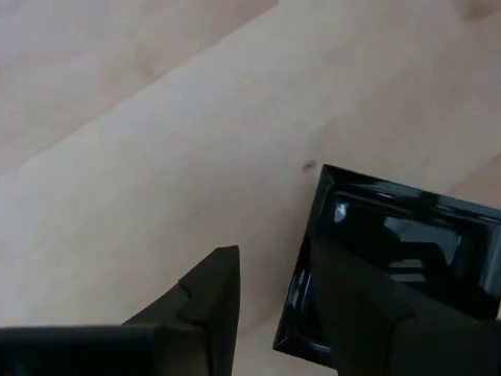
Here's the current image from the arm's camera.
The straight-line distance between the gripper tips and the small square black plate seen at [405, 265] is 4 cm.
